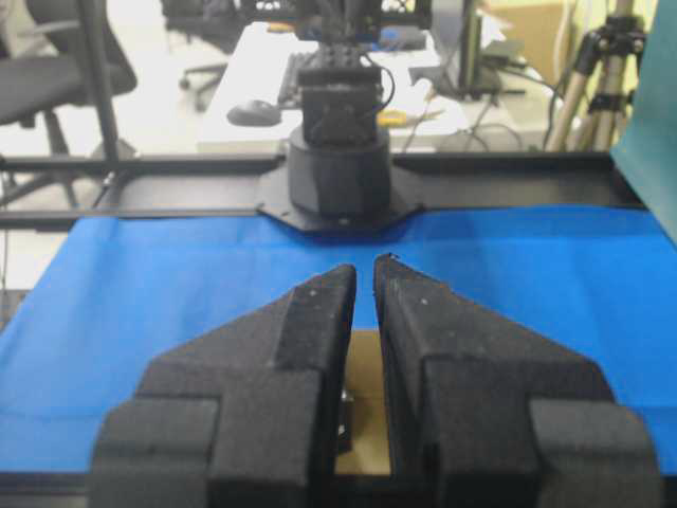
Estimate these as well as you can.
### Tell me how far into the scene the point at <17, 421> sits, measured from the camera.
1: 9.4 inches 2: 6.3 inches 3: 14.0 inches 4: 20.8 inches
4

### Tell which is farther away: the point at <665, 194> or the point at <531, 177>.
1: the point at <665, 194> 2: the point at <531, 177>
2

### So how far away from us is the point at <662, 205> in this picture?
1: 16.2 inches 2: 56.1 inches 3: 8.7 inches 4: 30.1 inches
4

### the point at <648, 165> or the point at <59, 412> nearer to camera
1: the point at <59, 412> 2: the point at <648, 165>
1

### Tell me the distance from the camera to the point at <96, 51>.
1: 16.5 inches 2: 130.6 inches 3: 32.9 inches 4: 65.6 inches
3

